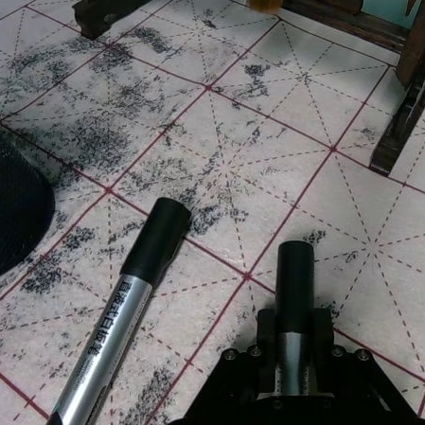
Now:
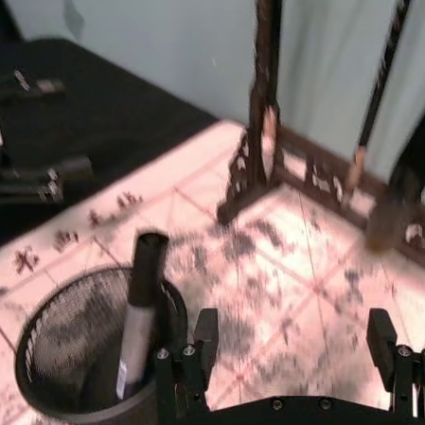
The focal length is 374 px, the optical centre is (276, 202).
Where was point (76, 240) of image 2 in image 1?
out of view
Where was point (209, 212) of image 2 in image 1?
[73, 26]
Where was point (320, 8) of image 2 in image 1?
out of view
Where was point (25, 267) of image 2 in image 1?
out of view
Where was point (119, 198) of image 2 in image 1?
out of view
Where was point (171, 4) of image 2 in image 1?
out of view
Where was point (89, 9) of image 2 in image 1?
out of view
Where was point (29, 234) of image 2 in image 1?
out of view
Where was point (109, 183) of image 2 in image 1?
out of view
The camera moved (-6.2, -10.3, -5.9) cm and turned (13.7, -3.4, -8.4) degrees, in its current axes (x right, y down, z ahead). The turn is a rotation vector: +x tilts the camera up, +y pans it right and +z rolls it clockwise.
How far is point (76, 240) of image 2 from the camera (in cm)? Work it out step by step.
Same point in image 1: out of view, so can't triangulate
Depth ~ 37.1 cm
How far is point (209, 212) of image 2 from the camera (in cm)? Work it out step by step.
Same point in image 1: (73, 26)
Lens distortion: small
Without the rotation = (73, 26) rotated by (-13.7, 3.4, 8.4) degrees = (135, 106)
Parallax in y = 106 - 212 = -106 px
Pixels from centre = 106 - 202 = -96 px
Depth = (focal length * move down - pixels from centre * move ahead) / parallax = (374 * (-10.3) - (-96) * (-5.9)) / (-106) = (-3852.2 - 566.4) / (-106) = -4418.6 / (-106) = 41.7 cm
